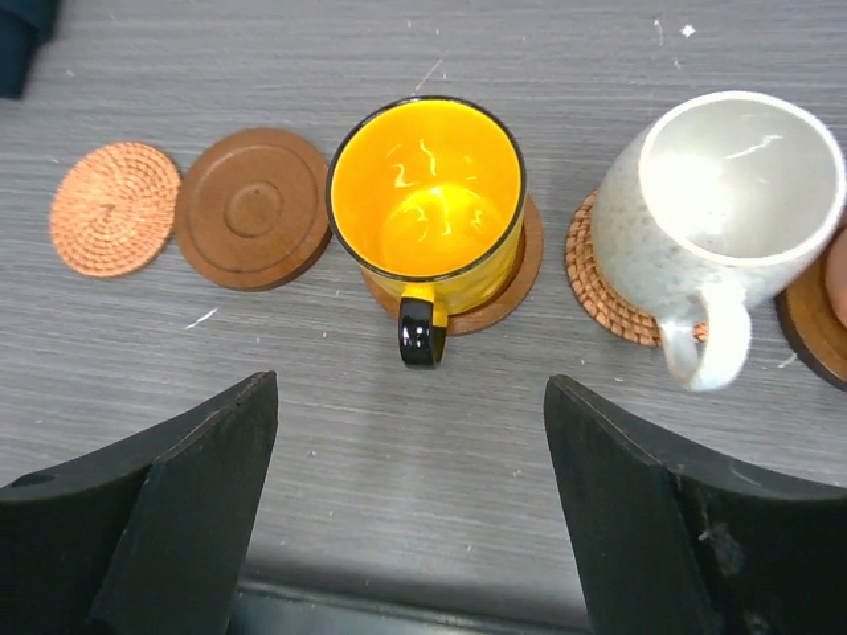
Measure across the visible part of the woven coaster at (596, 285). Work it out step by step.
Real size ≈ 7.7 cm
Edge pixels: (573, 217), (629, 339)
Apparent size = √((629 − 573)² + (339 − 217)²) = 134 px
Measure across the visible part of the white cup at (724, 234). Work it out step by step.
Real size ≈ 8.7 cm
Edge pixels: (616, 161), (792, 281)
Apparent size = √((792 − 616)² + (281 − 161)²) = 213 px
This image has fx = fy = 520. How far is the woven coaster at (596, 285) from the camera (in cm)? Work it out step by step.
Depth = focal length × real size ÷ apparent size = 520 × 7.7 ÷ 134 = 29.9 cm
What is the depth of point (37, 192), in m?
0.37
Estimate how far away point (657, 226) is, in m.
0.21
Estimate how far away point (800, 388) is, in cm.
27.2
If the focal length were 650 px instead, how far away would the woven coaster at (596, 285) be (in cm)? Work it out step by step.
Depth = focal length × real size ÷ apparent size = 650 × 7.7 ÷ 134 = 37.4 cm
